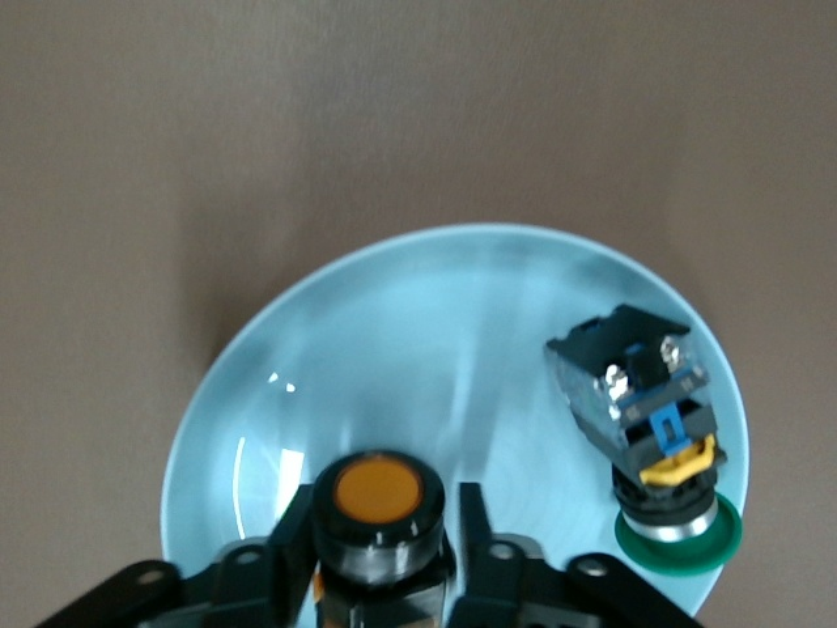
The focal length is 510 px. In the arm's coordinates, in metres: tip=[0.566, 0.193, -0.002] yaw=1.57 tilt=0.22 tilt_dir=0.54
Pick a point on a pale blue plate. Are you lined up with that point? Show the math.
Pale blue plate: pixel (394, 329)
Where the gripper would land: (390, 511)
Error right in the picture ≈ 0.003 m
Error up in the picture ≈ 0.060 m
Picture right, in the arm's axes = (cos(yaw), sin(yaw)) = (cos(1.57), sin(1.57)) = (0.001, 1.000)
Picture up, in the arm's axes = (-sin(yaw), cos(yaw)) = (-1.000, 0.001)
Move = error right * picture right + error up * picture up = 0.003 * (0.001, 1.000) + 0.060 * (-1.000, 0.001) = (-0.060, 0.003) m
Target = tip + move = (0.566, 0.193) + (-0.060, 0.003) = (0.506, 0.196) m
Length of the move = sqrt((-0.060)^2 + 0.003^2) = 0.060 m
Lined up (within 0.02 m)? 0.060 >= 0.02, so no
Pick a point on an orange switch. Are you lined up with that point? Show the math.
Orange switch: pixel (377, 495)
Where the gripper would land: (390, 511)
Error right in the picture ≈ -0.004 m
Error up in the picture ≈ 0.025 m
Picture right, in the arm's axes = (cos(yaw), sin(yaw)) = (cos(1.57), sin(1.57)) = (0.001, 1.000)
Picture up, in the arm's axes = (-sin(yaw), cos(yaw)) = (-1.000, 0.001)
Move = error right * picture right + error up * picture up = -0.004 * (0.001, 1.000) + 0.025 * (-1.000, 0.001) = (-0.025, -0.004) m
Target = tip + move = (0.566, 0.193) + (-0.025, -0.004) = (0.541, 0.189) m
Length of the move = sqrt((-0.025)^2 + (-0.004)^2) = 0.025 m
Lined up (within 0.02 m)? 0.025 >= 0.02, so no
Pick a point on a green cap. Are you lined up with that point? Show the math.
Green cap: pixel (708, 546)
Where the gripper would land: (390, 511)
Error right in the picture ≈ 0.094 m
Error up in the picture ≈ -0.003 m
Picture right, in the arm's axes = (cos(yaw), sin(yaw)) = (cos(1.57), sin(1.57)) = (0.001, 1.000)
Picture up, in the arm's axes = (-sin(yaw), cos(yaw)) = (-1.000, 0.001)
Move = error right * picture right + error up * picture up = 0.094 * (0.001, 1.000) + (-0.003) * (-1.000, 0.001) = (0.003, 0.094) m
Target = tip + move = (0.566, 0.193) + (0.003, 0.094) = (0.569, 0.287) m
Length of the move = sqrt(0.003^2 + 0.094^2) = 0.094 m
Lined up (within 0.02 m)? 0.094 >= 0.02, so no
